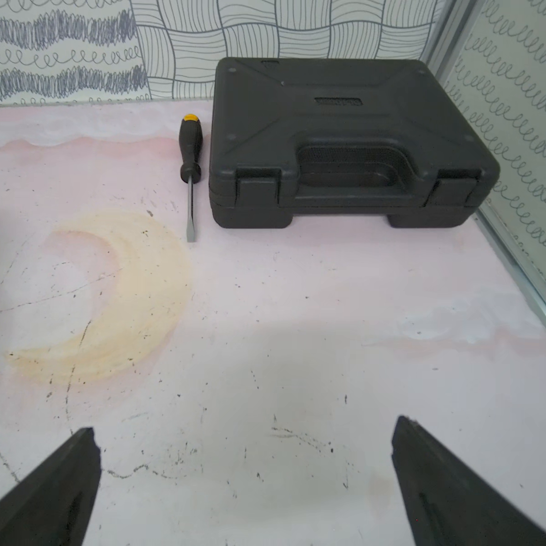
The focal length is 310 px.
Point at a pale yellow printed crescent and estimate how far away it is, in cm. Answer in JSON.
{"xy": [118, 293], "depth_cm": 24.1}
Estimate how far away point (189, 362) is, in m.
0.21
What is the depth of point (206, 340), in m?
0.22
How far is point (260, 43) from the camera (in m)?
0.39
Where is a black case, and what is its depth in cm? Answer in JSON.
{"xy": [346, 142], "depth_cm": 25.0}
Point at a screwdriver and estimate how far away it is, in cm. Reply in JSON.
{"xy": [191, 156], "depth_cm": 30.8}
